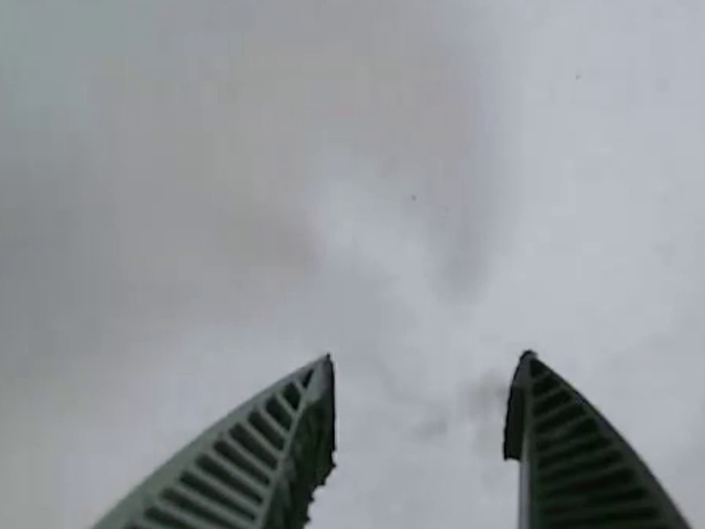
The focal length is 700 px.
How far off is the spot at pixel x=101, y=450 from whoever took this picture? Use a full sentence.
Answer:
The spot at pixel x=101, y=450 lies at roughly 6.3 in from the camera.
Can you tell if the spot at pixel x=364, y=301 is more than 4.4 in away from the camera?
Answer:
yes
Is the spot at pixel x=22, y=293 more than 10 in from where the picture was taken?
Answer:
no
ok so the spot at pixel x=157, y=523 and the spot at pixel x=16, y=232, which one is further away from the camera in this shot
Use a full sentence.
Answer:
When the spot at pixel x=157, y=523 and the spot at pixel x=16, y=232 are compared by camera distance, the farther is the spot at pixel x=16, y=232.
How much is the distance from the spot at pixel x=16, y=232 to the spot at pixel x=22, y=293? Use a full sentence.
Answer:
The vector from the spot at pixel x=16, y=232 to the spot at pixel x=22, y=293 has a length of 0.5 in.
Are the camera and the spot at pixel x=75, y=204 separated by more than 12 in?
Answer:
no
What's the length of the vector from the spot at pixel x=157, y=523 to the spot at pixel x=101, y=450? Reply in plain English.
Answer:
Straight-line distance, the spot at pixel x=157, y=523 to the spot at pixel x=101, y=450: 3.1 in.
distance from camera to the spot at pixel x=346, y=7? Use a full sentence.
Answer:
In camera coordinates, the spot at pixel x=346, y=7 has a depth of 5.6 in.
